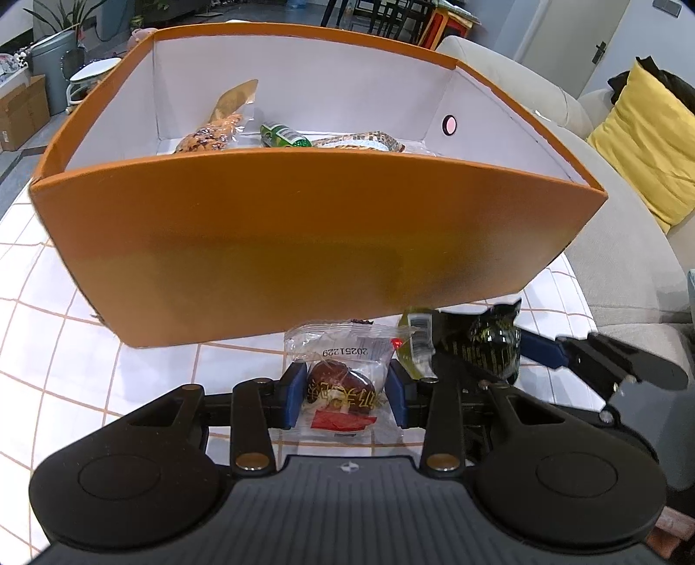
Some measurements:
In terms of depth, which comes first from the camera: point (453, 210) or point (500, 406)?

Point (500, 406).

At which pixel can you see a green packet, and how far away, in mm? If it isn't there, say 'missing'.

(282, 136), 225 millimetres

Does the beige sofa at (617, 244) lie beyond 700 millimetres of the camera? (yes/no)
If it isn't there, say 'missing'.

No.

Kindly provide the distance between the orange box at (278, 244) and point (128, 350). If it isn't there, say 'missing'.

Roughly 113 millimetres.

